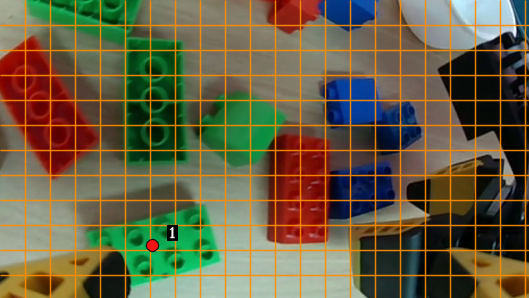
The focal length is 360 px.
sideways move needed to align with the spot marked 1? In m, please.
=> Around 0.061 metres to the left.
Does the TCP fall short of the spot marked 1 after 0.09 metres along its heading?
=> No
